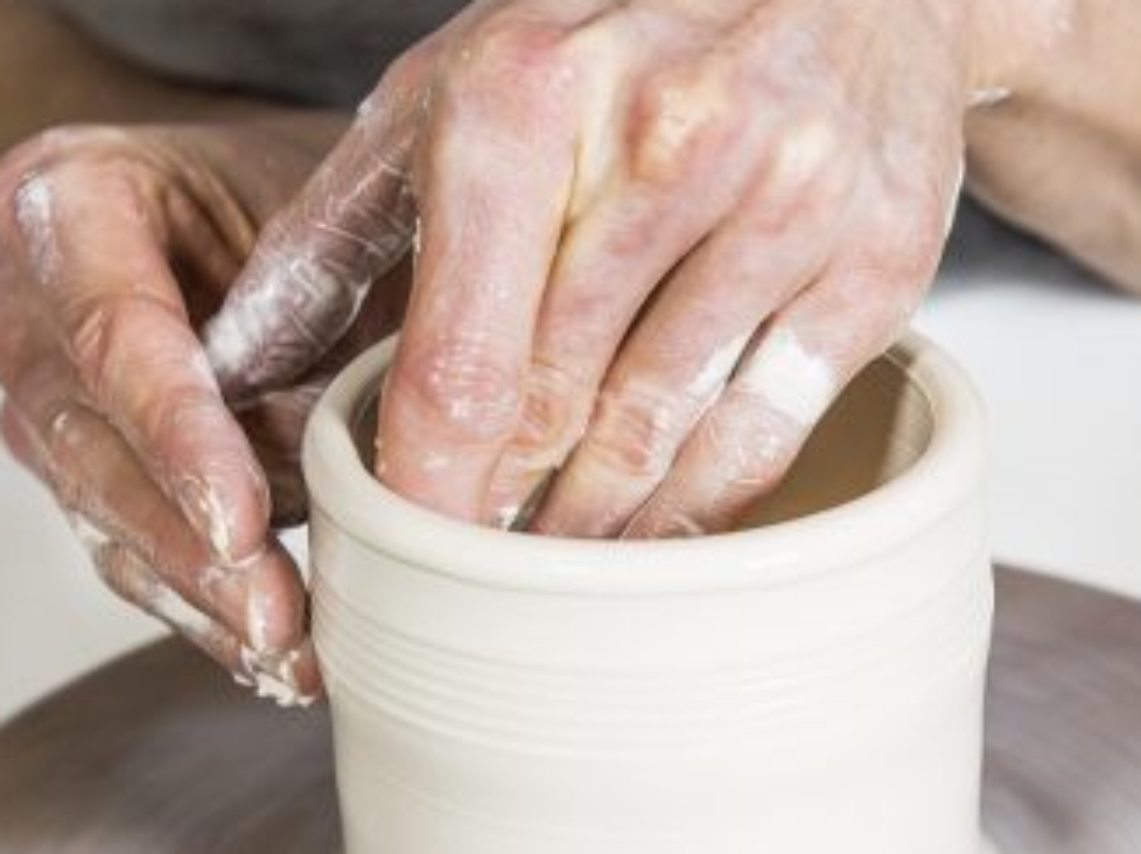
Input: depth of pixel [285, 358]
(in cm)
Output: It's 76.5 cm away.
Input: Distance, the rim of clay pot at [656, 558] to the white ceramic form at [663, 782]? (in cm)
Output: Around 4.1 cm, point to point.
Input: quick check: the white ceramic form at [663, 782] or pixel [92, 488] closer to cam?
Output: The white ceramic form at [663, 782], it seems.
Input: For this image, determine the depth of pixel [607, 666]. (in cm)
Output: Somewhere near 65.5 cm.
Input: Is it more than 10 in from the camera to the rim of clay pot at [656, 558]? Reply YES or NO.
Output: YES
